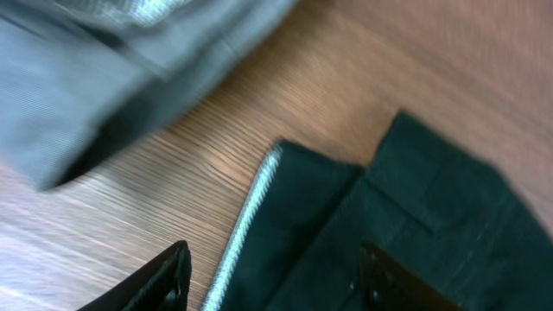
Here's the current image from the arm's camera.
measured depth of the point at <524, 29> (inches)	9
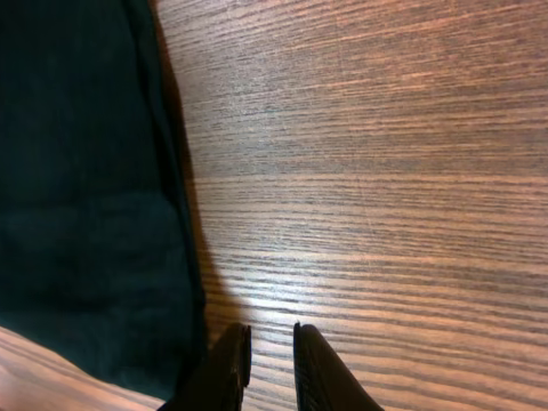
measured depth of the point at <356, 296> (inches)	6
